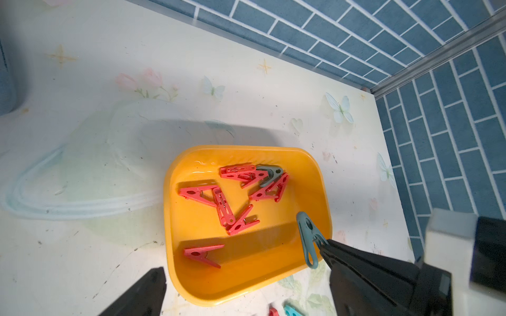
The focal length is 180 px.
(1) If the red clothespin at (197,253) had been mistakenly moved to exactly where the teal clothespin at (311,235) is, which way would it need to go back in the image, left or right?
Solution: left
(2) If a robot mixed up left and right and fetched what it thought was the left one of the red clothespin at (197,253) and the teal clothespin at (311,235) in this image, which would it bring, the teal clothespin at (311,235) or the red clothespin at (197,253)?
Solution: the teal clothespin
